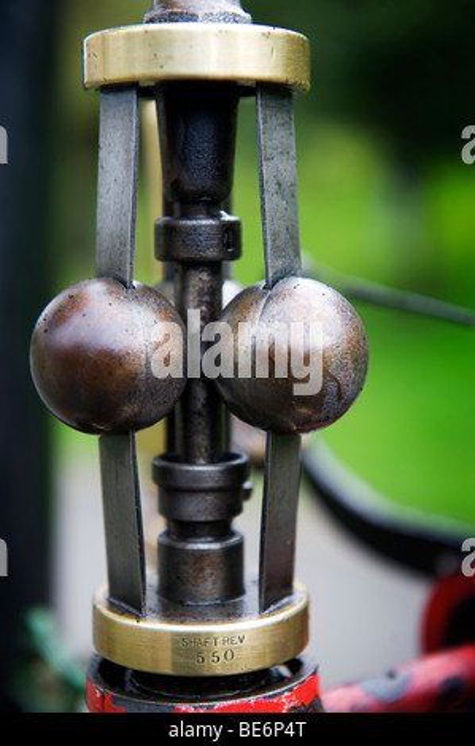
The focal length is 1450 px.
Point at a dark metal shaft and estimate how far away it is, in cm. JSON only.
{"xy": [197, 303], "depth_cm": 49.6}
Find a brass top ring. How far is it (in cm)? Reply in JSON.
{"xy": [196, 54], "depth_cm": 45.9}
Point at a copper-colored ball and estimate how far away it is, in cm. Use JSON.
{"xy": [105, 356], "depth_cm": 44.6}
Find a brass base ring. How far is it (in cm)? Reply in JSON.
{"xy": [200, 640], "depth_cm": 47.3}
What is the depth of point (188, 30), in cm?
45.8
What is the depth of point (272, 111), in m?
0.48
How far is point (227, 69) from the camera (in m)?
0.46
